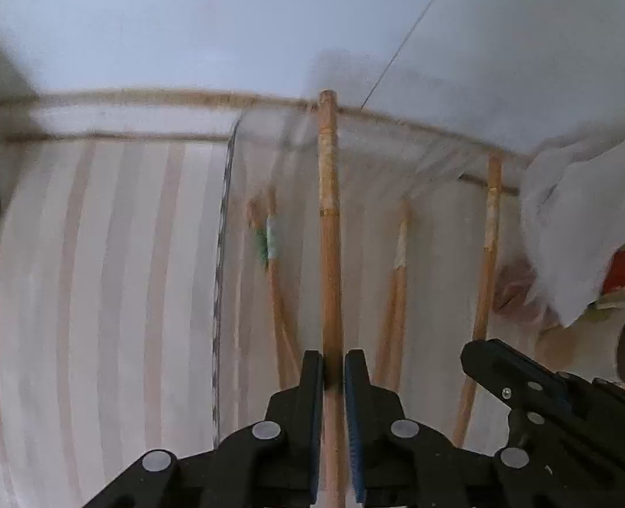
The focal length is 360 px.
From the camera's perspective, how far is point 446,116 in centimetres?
22.3

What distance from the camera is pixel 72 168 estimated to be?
231mm

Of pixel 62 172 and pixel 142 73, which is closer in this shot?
pixel 142 73

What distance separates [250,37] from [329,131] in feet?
0.30

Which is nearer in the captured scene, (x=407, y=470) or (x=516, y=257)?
(x=407, y=470)

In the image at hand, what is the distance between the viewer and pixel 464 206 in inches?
10.87

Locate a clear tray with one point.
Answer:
(225, 280)

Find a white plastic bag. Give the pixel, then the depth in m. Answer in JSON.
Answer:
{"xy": [599, 223], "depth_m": 0.175}

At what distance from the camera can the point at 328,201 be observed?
125mm

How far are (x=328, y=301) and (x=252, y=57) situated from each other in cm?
15.2

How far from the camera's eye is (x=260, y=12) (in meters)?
0.15

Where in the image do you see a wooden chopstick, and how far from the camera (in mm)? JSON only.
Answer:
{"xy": [329, 223], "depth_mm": 124}

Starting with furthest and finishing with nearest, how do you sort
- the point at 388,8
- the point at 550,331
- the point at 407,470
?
the point at 550,331, the point at 388,8, the point at 407,470

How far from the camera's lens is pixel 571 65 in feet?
0.46

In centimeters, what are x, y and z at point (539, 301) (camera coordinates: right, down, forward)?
(19.9, 4.0, 26.5)

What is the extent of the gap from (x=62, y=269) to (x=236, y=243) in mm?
141

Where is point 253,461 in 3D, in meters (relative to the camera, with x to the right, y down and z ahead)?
(-0.013, 0.043, 0.064)

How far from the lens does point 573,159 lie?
192 millimetres

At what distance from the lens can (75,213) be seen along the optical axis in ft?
0.75

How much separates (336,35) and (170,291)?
19.4cm
